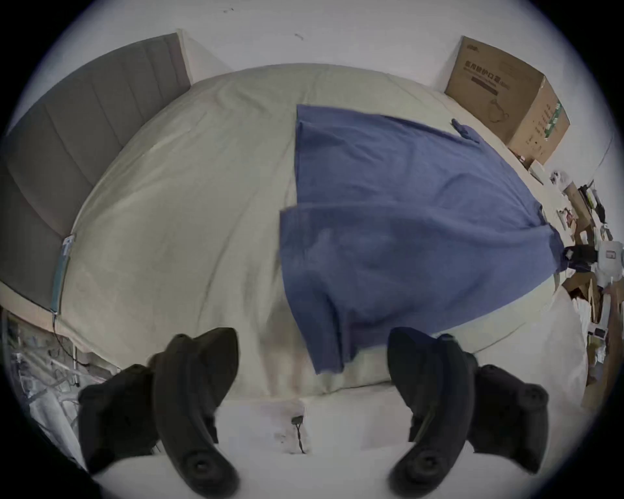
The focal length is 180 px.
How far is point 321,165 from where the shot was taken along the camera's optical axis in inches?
7.85

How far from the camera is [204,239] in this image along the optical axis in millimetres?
152

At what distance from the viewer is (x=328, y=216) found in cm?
16.6

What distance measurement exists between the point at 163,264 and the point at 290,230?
127mm

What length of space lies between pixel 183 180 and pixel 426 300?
301 millimetres

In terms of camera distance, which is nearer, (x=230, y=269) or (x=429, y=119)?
(x=230, y=269)

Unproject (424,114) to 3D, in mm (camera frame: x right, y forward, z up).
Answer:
(296, 340, 360)

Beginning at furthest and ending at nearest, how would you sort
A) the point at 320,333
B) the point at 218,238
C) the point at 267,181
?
the point at 267,181 > the point at 218,238 > the point at 320,333

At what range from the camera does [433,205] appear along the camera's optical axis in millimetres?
183

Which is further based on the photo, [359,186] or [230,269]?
[359,186]

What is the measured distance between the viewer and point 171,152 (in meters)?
0.226

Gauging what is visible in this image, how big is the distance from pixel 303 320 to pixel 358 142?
23.9cm

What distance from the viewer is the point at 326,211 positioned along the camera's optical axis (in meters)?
0.168

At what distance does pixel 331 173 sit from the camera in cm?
19.4

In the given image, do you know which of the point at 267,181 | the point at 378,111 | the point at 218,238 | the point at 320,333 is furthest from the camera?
the point at 378,111

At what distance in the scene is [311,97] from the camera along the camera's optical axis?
31.6cm

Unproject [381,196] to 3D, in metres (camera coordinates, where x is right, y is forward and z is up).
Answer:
(0.073, 0.182, 0.057)

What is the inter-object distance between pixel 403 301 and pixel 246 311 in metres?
0.123

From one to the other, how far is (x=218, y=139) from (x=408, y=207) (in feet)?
0.930

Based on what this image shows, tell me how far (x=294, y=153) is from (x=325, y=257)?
144 millimetres

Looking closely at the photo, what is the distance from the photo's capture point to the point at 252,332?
4.68 inches

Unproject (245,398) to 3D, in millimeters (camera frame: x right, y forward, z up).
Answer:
(-50, 104, -111)

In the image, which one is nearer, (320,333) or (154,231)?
(320,333)
